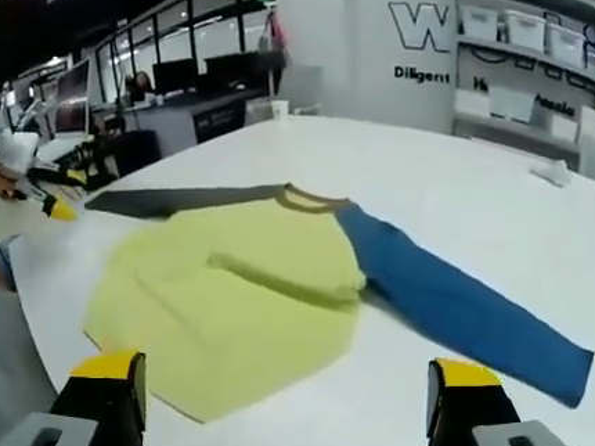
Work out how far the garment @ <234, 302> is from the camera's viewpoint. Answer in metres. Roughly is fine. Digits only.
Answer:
0.3
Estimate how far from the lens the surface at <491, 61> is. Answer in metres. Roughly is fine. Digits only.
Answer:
1.8
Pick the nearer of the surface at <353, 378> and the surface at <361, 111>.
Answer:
surface at <353, 378>
